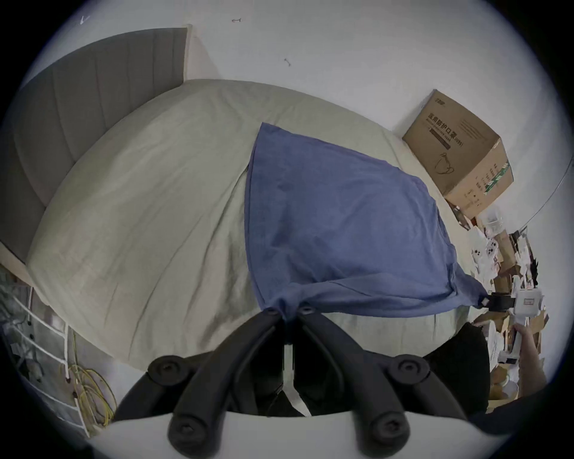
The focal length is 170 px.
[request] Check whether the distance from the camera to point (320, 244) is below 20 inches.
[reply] yes
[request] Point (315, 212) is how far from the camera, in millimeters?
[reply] Roughly 283 millimeters from the viewpoint.
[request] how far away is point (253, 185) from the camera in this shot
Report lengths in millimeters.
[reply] Point (253, 185) sits about 281 millimeters away.
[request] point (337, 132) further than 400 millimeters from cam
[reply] yes
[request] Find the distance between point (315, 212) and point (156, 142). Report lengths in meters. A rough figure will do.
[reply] approx 0.40 meters
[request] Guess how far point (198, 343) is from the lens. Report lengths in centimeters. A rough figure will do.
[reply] Point (198, 343) sits about 15 centimeters away.
